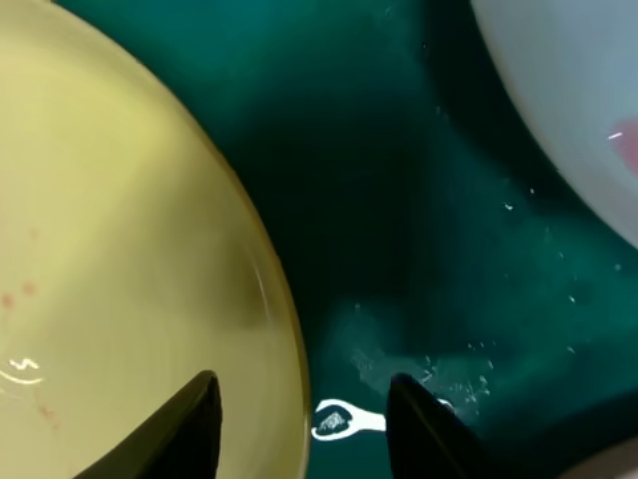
[request] How far back from the lens is the surface at x=100, y=269 in cm? Answer in JSON.
[reply] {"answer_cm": 11.8}
[request] Depth estimate for the surface at x=161, y=55, please. [cm] Answer in JSON.
[reply] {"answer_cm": 10.5}
[request] How far is the surface at x=79, y=453 to the surface at x=516, y=198 in cm? Answer in JSON.
[reply] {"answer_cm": 14.8}
[request] Is the distance from the camera to the surface at x=79, y=453 smaller than the distance from the camera to the surface at x=516, y=198? Answer in JSON.
[reply] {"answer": false}
